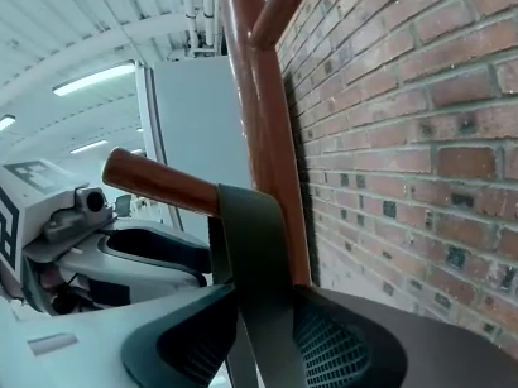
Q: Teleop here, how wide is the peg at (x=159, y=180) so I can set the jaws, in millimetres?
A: approx. 16 mm
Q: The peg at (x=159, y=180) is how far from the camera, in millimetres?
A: approx. 81 mm
